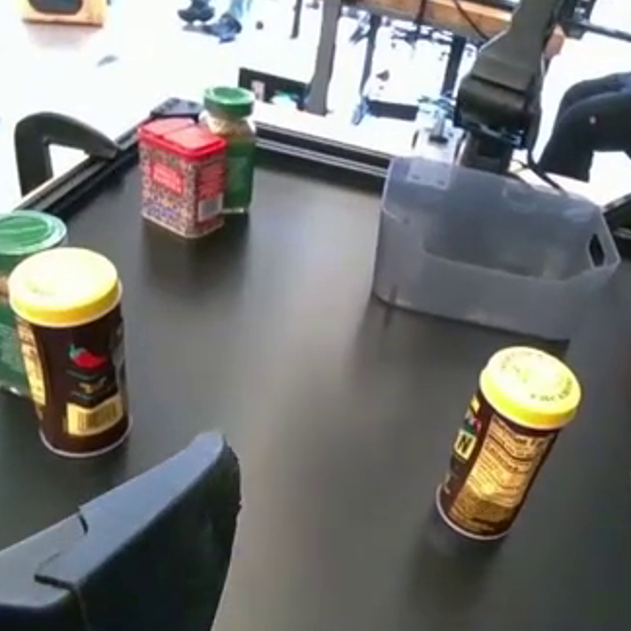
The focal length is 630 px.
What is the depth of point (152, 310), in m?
0.553
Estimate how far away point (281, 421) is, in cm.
47.0
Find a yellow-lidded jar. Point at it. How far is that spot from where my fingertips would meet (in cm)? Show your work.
Where the fingertips would meet: at (435, 470), depth ≈ 11.0 cm
Yellow-lidded jar: at (524, 400), depth ≈ 32.4 cm
Forward = object depth − fingertip depth = 32.4 − 11.0 = 21.4 cm
Right of the fingertips ≈ 6.6 cm
Down from the fingertips ≈ 0.1 cm
Straight-line distance = √(forward² + right² + down²) = √(21.4² + 6.6² + 0.1²) = 22.4 cm
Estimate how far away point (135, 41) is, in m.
3.710
